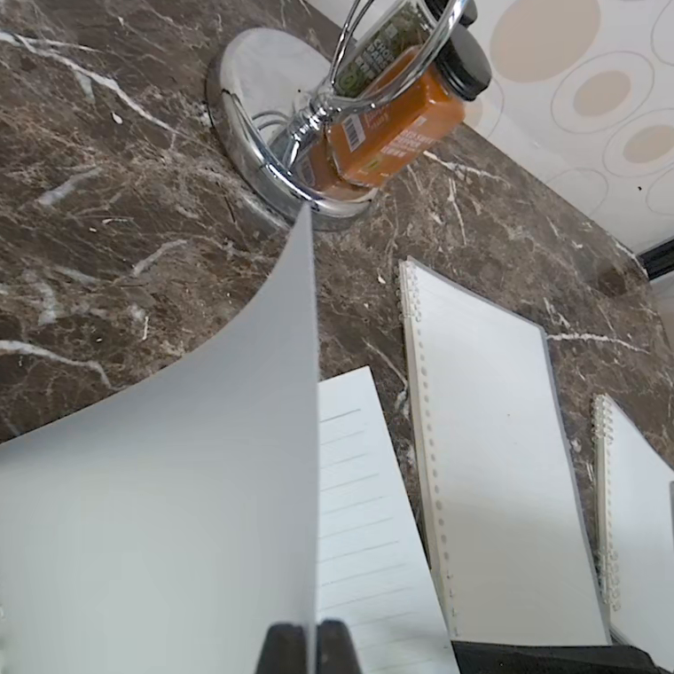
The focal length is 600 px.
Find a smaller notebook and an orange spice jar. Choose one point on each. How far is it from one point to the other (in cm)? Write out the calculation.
Smaller notebook: pixel (647, 593), depth ≈ 50.1 cm
Orange spice jar: pixel (375, 143), depth ≈ 38.4 cm
Difference across the image ≈ 40.5 cm
Depth difference = 50.1 − 38.4 = 11.7 cm
Straight-line distance = √(difference across the image² + depth difference²) = √(40.5² + 11.7²) = 42.2 cm
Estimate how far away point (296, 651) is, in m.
0.085
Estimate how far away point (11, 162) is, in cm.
28.4
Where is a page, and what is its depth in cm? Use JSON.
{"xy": [417, 670], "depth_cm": 24.0}
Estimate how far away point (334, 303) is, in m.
0.393
